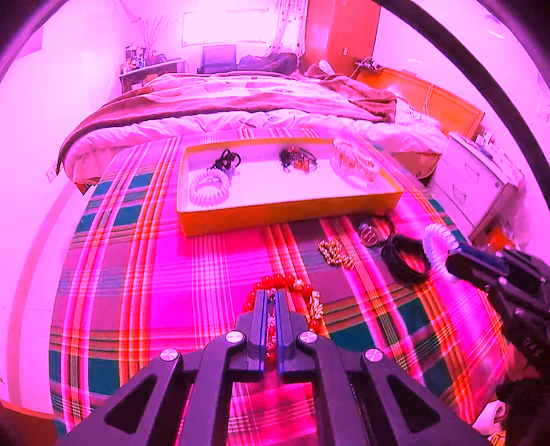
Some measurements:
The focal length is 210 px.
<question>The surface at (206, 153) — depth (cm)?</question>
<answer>About 28.2 centimeters</answer>
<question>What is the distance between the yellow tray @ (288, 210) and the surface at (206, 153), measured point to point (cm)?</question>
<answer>About 16.5 centimeters</answer>
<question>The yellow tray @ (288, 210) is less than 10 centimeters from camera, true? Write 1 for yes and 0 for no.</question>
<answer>0</answer>
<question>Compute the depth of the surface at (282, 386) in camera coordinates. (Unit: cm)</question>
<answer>About 12.4 centimeters</answer>
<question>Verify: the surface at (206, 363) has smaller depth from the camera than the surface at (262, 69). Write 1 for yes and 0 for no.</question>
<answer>1</answer>
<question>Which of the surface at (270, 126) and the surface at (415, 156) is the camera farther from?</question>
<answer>The surface at (415, 156)</answer>
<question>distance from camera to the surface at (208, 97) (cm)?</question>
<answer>About 76.3 centimeters</answer>
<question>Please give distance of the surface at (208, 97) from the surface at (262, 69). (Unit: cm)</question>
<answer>About 163.4 centimeters</answer>
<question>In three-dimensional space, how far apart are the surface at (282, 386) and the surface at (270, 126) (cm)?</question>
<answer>About 68.4 centimeters</answer>
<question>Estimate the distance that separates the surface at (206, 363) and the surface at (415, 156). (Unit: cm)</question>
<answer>About 114.8 centimeters</answer>
